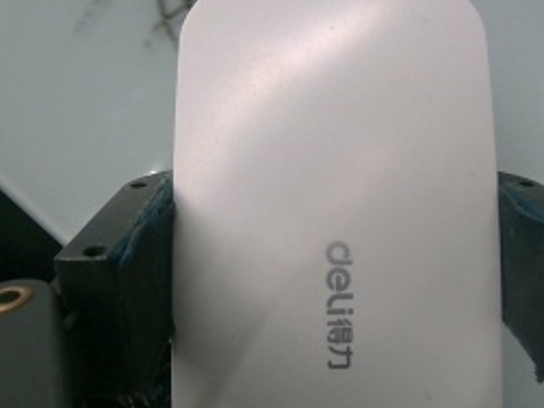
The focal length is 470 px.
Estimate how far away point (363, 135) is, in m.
0.099
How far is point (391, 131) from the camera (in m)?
0.099
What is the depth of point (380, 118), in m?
0.099
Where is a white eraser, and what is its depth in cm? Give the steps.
Pixel: (337, 283)
Edge pixels: (176, 235), (497, 235)
Apparent span = 497 - 176 = 321 px
Physical span ≈ 6.7 cm
Depth = focal length × physical span / apparent span = 470 × 6.7 / 321 = 9.8 cm
